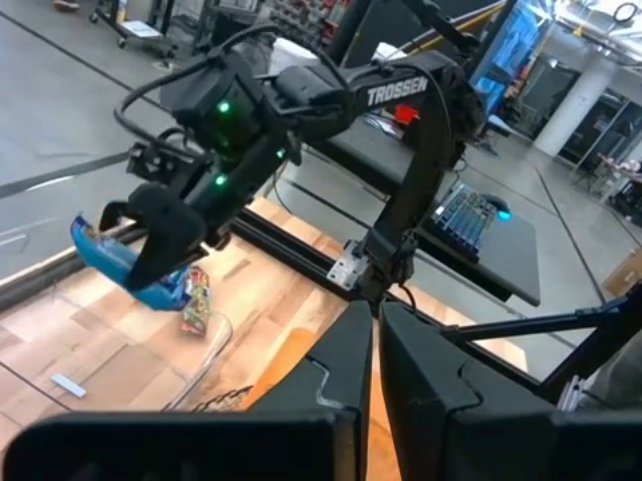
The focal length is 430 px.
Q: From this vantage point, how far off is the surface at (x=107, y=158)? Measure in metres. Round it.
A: 2.47 m or so.
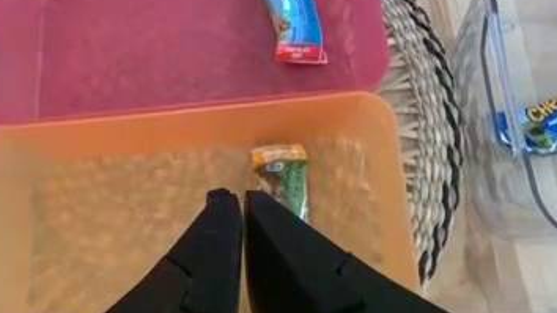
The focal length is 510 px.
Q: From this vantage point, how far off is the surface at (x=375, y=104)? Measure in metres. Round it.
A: 0.29 m or so.
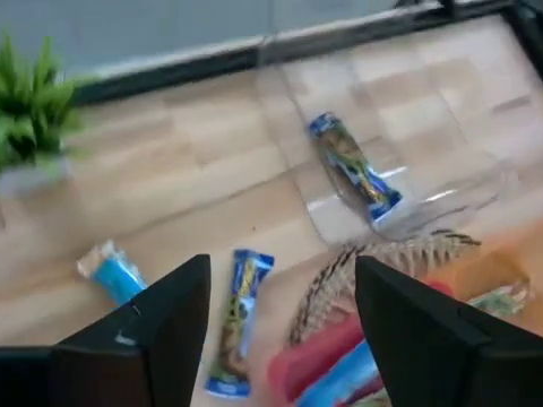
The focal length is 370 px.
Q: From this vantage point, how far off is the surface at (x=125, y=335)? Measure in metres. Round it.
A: 0.06 m or so.
